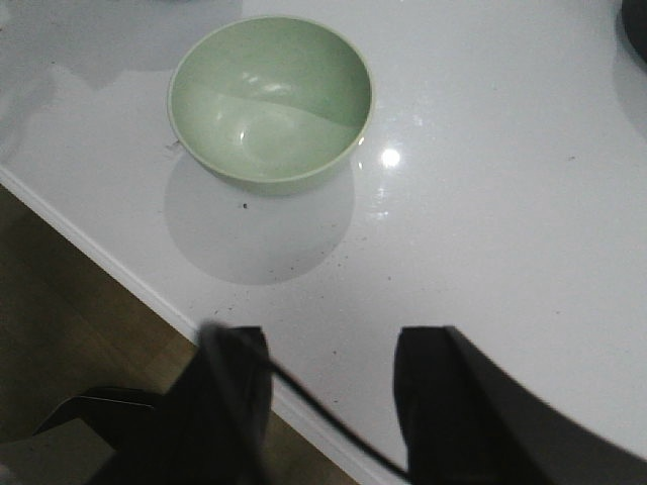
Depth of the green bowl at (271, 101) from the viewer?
The green bowl at (271, 101) sits about 37.4cm away.
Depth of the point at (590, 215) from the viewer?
The point at (590, 215) sits about 35.5cm away.
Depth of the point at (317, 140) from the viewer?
The point at (317, 140) sits about 36.9cm away.
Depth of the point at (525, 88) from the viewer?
The point at (525, 88) sits about 40.2cm away.
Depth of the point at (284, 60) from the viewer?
The point at (284, 60) sits about 36.5cm away.
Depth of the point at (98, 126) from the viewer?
The point at (98, 126) sits about 38.3cm away.
